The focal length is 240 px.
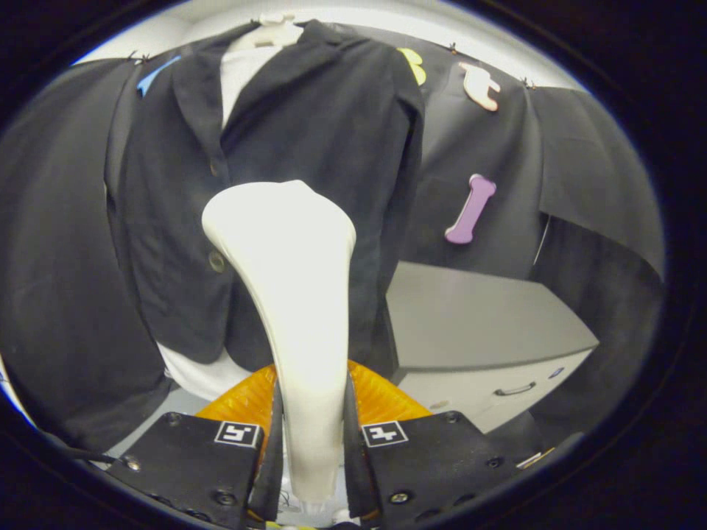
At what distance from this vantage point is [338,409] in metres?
0.101

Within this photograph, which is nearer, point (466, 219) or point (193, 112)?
point (193, 112)

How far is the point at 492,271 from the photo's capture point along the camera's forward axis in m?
0.906

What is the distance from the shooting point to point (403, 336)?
288 mm

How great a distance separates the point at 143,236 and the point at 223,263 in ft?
0.425

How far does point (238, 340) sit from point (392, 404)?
0.275 meters

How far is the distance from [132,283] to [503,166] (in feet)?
3.733

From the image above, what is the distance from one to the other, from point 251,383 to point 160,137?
31.3 centimetres

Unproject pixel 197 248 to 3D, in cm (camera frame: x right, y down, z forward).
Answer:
(-18.1, -2.4, 23.9)

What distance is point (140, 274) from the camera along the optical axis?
0.241 m

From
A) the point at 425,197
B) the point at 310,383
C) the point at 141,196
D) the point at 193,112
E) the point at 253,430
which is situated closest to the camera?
the point at 253,430

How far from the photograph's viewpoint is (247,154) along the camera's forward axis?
21.6cm

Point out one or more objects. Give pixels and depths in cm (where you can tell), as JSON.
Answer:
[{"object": "thin black cable", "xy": [74, 452]}, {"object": "grey cabinet", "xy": [480, 324]}, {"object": "drawer handle", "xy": [518, 390]}, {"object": "pale hanger", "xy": [278, 33]}, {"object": "white garment steamer", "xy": [289, 265], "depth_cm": 12.2}, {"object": "dark jacket", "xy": [311, 118], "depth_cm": 21.7}]

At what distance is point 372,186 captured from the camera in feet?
0.866

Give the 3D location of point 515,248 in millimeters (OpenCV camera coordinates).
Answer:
(680, -85, 842)

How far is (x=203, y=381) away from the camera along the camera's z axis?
1.062 ft

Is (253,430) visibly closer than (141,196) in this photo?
Yes

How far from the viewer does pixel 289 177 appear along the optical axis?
240 mm
